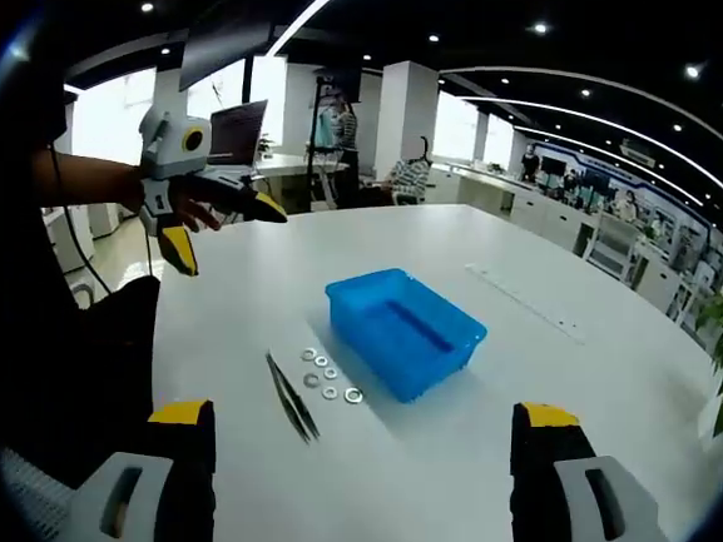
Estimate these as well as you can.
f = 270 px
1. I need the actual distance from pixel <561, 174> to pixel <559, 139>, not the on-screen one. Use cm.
189
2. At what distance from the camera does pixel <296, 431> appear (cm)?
20
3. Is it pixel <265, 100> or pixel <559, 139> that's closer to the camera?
pixel <265, 100>
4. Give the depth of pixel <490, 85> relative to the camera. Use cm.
364
